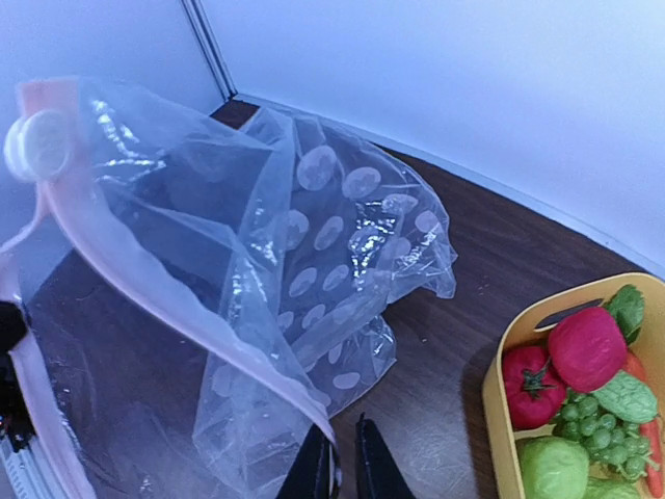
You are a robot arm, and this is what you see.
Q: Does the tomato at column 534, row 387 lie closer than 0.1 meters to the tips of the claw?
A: No.
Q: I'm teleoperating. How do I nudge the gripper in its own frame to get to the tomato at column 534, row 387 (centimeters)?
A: It's 16.9 centimeters right, 12.7 centimeters down and 12.5 centimeters forward in the gripper's frame.
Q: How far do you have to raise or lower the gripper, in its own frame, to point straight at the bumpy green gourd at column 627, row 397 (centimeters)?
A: Move 12.6 centimeters down.
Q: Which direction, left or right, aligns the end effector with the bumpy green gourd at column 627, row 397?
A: Right, judging by the image.
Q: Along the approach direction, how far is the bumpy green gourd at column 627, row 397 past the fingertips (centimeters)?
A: Still 8.8 centimeters.
